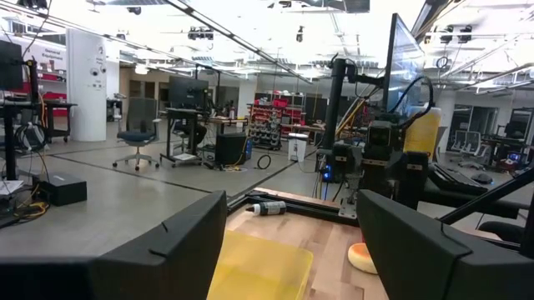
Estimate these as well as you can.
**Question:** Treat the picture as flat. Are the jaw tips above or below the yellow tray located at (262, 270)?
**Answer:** above

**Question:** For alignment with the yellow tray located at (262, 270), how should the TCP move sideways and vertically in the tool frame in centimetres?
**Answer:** left 2.4 / down 31.2

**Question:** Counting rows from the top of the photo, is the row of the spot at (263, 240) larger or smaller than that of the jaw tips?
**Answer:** larger

